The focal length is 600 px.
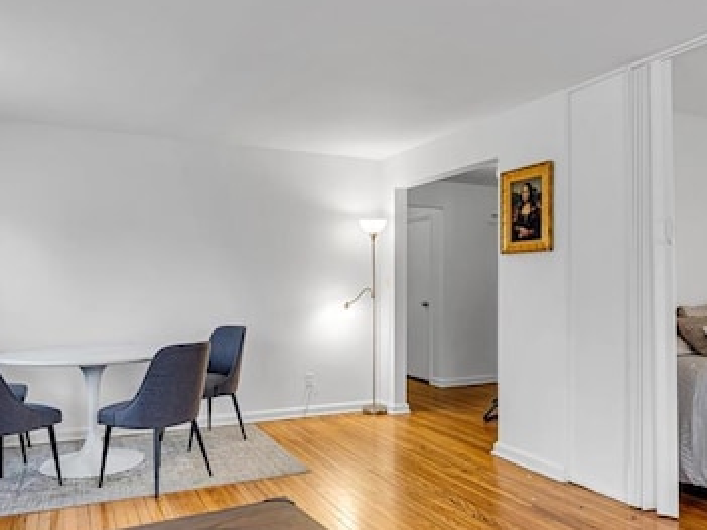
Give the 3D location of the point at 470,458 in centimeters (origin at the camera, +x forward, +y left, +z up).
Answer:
(402, -80, -131)

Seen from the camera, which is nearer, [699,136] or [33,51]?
[33,51]

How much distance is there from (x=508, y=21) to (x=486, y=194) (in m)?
4.36

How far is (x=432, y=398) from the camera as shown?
6110 mm

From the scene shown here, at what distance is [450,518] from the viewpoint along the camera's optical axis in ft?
9.79

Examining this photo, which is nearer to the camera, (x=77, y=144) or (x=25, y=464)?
(x=25, y=464)

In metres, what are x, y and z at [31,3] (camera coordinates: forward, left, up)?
(2.55, 1.34, 1.09)

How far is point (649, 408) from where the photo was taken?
9.97 feet

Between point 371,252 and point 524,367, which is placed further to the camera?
point 371,252

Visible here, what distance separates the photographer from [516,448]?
3.92 meters

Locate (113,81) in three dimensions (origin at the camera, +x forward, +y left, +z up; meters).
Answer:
(3.54, 1.39, 1.06)

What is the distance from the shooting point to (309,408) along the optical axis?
208 inches

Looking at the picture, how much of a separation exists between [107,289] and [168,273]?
18.1 inches

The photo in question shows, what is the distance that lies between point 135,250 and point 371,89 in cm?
232

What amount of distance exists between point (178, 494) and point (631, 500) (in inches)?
97.5

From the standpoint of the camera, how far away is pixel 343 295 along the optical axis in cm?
549

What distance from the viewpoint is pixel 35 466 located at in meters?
3.84

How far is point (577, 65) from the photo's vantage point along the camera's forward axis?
3207mm

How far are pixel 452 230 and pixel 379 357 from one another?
192 cm

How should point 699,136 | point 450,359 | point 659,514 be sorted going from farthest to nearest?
point 450,359 → point 699,136 → point 659,514

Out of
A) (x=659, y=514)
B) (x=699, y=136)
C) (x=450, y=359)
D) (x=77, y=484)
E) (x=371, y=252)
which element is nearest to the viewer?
(x=659, y=514)

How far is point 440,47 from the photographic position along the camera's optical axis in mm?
2968

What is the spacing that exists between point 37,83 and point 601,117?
3279 mm
